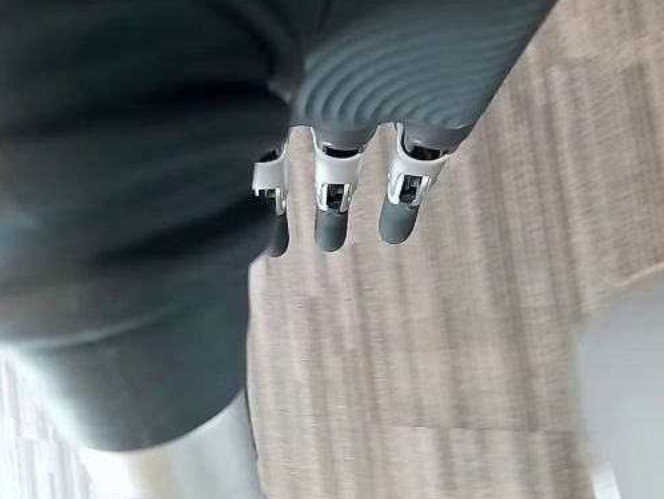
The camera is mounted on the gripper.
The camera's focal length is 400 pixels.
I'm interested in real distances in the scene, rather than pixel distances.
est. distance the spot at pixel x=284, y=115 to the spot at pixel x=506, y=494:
0.613 m.
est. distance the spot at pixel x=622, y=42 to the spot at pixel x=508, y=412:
0.462 m.
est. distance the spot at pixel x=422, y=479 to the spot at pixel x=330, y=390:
0.186 m.
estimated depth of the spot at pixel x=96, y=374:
0.053 m.
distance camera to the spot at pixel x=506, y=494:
0.518 m.
